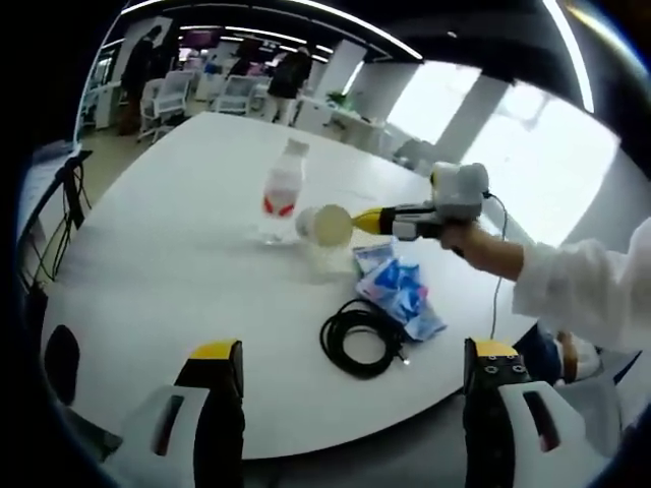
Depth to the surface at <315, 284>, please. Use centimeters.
33.2 cm
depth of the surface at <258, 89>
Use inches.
86.6 in
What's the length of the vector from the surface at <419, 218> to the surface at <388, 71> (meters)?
5.574 m
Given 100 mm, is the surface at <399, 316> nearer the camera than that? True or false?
false
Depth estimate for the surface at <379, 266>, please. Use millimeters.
403 mm
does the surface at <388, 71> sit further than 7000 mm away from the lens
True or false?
false
